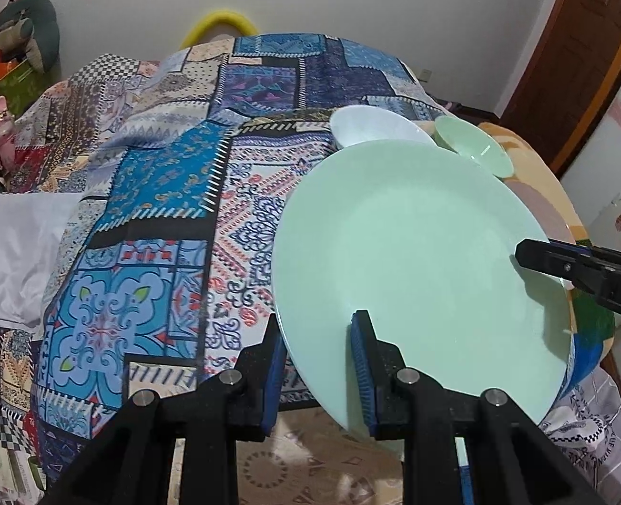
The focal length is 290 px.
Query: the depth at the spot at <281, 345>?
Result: 10.3 centimetres from the camera.
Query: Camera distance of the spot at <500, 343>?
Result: It's roughly 13.0 centimetres from the lens.
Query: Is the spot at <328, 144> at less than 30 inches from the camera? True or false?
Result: True.
